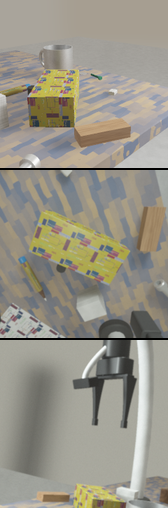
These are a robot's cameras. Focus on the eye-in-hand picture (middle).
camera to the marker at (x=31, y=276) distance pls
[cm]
Roughly 32.2 centimetres.
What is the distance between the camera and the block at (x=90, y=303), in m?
Roughly 0.294 metres.
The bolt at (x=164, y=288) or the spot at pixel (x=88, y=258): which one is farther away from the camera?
The bolt at (x=164, y=288).
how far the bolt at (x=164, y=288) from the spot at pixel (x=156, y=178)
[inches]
Roughly 8.8 inches.
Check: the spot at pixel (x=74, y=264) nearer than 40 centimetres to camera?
Yes.
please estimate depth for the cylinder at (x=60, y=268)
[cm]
Roughly 28.7 centimetres.
